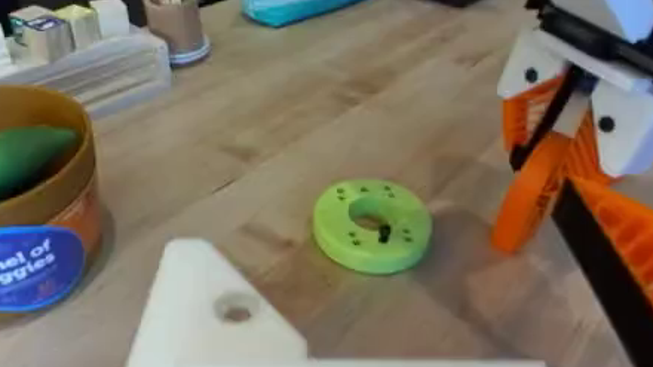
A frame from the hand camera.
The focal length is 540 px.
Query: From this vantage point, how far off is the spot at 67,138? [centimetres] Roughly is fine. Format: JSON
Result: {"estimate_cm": 34}
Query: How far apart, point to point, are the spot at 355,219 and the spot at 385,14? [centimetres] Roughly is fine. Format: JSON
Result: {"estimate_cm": 45}
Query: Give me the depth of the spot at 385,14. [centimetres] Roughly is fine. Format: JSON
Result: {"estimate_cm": 78}
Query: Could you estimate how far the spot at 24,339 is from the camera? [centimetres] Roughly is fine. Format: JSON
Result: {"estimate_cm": 32}
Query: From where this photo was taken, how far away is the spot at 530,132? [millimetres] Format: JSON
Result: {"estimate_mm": 385}
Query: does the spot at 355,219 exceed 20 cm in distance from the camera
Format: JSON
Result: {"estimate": true}
